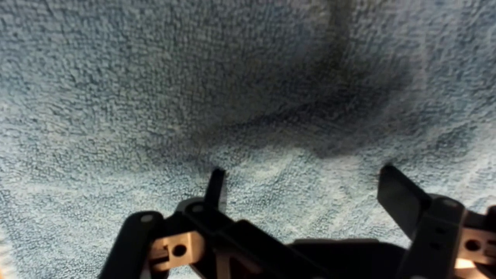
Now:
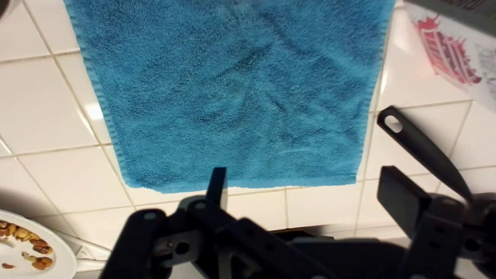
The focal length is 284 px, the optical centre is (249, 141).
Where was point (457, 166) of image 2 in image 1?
out of view
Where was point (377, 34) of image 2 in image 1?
out of view
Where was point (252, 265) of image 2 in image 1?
on the gripper
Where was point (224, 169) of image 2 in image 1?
on the gripper
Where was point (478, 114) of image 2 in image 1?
out of view
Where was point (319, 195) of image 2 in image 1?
out of view
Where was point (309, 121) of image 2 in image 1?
out of view
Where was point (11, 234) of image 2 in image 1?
out of view
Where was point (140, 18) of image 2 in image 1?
out of view
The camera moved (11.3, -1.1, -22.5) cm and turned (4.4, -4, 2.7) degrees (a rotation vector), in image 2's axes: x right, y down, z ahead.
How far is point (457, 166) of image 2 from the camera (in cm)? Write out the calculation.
In image 1: out of view, so can't triangulate
Estimated depth: about 38.9 cm
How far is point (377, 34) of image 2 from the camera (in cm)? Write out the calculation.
In image 1: out of view, so can't triangulate
Estimated depth: about 27.7 cm
